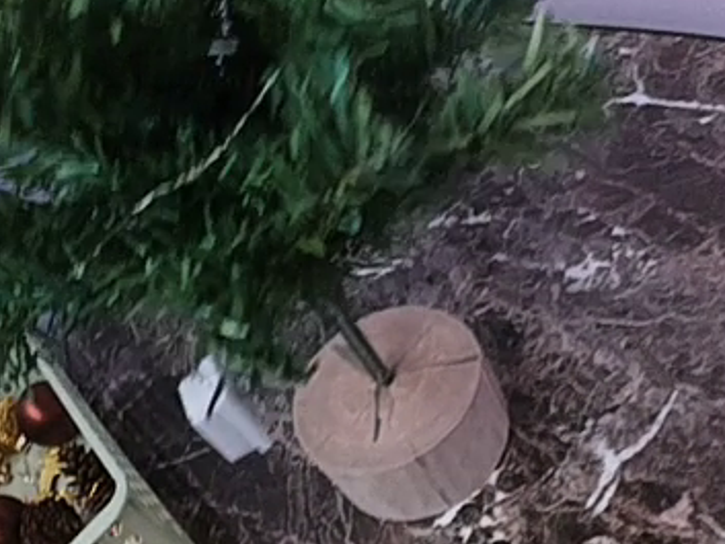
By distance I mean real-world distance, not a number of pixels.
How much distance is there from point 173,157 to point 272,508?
9.93 inches

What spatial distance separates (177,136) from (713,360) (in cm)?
26.9

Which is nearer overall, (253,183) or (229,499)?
(253,183)

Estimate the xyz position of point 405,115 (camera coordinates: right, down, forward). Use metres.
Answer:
(0.011, -0.037, 0.166)

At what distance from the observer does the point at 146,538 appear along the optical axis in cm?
31.3

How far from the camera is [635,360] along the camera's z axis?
328 millimetres

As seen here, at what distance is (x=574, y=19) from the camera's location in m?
0.591

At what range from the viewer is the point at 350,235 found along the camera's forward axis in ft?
0.591

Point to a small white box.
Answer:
(233,409)

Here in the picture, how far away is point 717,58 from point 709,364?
0.263m

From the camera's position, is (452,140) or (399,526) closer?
(452,140)

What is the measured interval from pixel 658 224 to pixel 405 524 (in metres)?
0.217

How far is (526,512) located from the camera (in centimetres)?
29.8

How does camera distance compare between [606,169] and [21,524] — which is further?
[606,169]

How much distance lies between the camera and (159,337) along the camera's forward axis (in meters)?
0.510

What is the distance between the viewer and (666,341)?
12.87 inches

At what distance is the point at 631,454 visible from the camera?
29.5 centimetres

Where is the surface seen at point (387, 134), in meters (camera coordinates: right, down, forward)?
(0.005, -0.028, 0.144)
